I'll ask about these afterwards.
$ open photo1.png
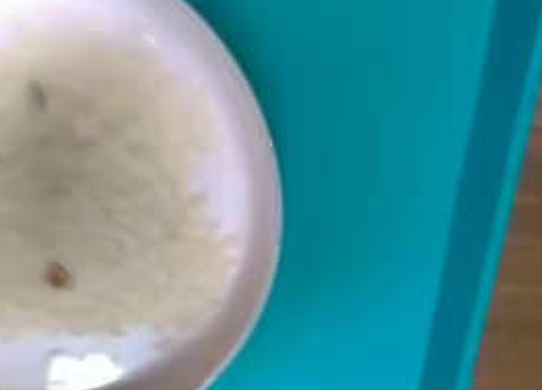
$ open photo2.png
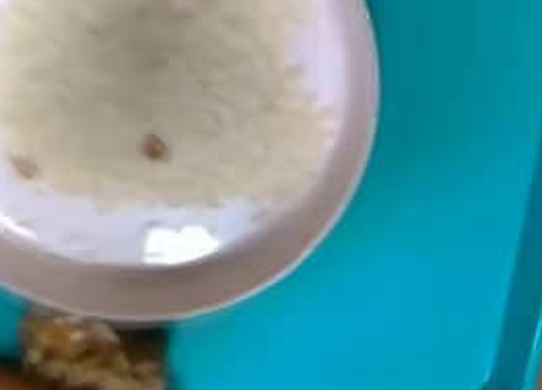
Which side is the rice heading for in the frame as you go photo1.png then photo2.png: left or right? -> Right.
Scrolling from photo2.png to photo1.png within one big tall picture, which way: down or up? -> Up.
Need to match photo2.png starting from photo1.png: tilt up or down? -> Down.
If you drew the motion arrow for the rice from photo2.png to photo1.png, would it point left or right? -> Left.
